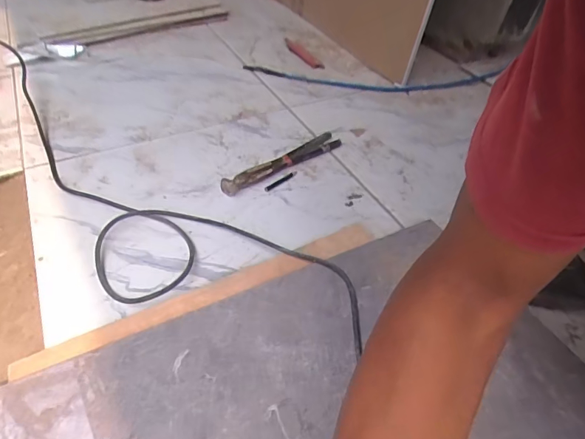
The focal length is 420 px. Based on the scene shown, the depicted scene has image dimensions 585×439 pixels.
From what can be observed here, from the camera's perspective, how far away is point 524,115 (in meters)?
0.215

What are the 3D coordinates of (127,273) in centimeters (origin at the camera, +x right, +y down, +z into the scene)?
(-22.1, 7.2, 56.5)

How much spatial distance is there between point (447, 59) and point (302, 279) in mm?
821

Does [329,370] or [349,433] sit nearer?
[349,433]

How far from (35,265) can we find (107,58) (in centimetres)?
67.7

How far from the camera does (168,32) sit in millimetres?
1175

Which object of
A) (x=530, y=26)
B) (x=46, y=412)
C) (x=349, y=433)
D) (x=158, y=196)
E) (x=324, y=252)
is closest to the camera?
(x=349, y=433)

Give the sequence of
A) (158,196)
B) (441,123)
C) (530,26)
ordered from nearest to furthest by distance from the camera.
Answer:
1. (158,196)
2. (441,123)
3. (530,26)

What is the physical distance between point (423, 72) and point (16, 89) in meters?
0.915

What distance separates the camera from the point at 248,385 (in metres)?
0.435

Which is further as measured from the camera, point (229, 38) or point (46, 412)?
point (229, 38)

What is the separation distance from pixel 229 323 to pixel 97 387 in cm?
14.6

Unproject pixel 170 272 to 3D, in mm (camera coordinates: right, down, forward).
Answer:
(-163, 71, 566)

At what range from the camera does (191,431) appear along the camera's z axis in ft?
1.311

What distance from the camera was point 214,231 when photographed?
0.622 metres

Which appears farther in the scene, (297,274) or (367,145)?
(367,145)

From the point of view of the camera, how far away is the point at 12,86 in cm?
92.2

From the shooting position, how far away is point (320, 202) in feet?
2.244

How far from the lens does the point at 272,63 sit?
1.032 meters

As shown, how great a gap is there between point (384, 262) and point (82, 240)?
423 millimetres

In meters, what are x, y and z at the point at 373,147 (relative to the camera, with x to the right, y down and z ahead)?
(0.153, -0.136, 0.800)

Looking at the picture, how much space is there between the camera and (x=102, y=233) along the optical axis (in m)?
0.601

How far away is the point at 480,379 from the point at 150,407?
0.310m
